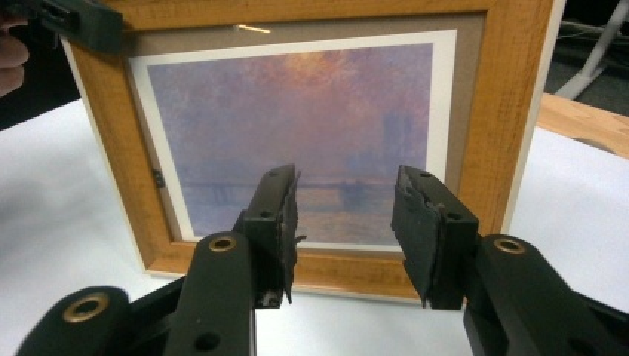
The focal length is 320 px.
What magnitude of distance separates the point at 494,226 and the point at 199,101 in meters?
0.18

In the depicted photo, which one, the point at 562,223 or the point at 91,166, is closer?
the point at 562,223

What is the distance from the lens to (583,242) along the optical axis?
0.23 m

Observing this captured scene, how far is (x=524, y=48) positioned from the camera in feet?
0.45

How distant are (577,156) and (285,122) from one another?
0.912 ft

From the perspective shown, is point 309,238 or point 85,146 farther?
point 85,146

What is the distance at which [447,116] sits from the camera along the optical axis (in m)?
0.16

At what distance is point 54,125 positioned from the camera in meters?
0.43

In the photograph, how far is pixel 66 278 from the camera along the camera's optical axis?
26.5 cm

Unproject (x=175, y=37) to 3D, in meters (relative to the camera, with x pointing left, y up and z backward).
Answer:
(0.072, 0.074, -0.167)

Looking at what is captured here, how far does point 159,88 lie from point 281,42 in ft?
0.26

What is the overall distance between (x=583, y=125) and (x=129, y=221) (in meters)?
0.44

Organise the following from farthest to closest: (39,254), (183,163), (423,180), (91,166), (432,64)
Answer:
(91,166) > (39,254) > (183,163) > (432,64) > (423,180)

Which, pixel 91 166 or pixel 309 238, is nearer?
pixel 309 238

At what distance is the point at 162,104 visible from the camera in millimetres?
188

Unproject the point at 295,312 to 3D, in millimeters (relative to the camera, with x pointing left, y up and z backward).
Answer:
(12, -93, -223)

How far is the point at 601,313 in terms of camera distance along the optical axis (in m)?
0.06

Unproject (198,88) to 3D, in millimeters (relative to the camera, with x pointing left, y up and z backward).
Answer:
(64, 50, -178)

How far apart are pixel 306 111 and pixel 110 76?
0.11 m

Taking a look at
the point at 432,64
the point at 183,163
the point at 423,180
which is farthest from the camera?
the point at 183,163

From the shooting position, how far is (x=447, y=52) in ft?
0.49

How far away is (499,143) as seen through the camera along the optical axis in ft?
0.52

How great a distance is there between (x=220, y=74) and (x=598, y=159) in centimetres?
32.6
